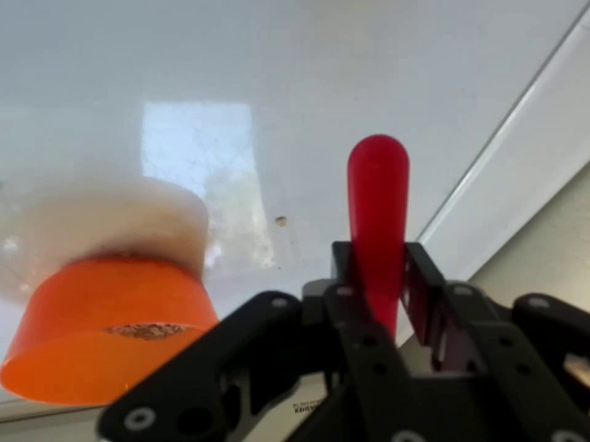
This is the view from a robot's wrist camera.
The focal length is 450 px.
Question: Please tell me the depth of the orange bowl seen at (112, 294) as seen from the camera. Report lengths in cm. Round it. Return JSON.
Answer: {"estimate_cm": 22}

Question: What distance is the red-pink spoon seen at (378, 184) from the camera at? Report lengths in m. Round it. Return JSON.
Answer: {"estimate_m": 0.15}

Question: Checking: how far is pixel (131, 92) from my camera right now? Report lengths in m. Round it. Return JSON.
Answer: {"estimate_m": 0.17}

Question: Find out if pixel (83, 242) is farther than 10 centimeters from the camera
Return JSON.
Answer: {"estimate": true}

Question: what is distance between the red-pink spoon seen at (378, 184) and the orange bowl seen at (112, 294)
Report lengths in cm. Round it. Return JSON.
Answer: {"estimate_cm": 15}

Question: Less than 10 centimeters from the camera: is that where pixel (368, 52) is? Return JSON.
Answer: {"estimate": false}

